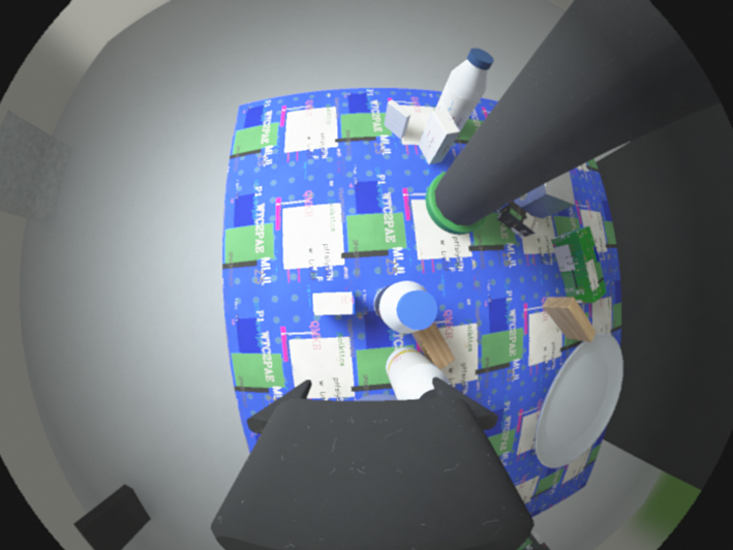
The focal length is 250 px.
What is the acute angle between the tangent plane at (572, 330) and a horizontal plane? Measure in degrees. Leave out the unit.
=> 90
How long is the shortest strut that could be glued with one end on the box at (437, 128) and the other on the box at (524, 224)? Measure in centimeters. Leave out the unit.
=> 11.4
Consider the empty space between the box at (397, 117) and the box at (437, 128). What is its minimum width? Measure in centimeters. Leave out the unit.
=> 2.5
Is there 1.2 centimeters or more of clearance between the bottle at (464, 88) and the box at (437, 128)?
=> yes
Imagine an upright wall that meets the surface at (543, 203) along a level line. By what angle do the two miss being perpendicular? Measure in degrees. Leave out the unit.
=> 90
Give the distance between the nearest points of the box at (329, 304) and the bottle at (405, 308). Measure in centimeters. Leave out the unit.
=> 2.3
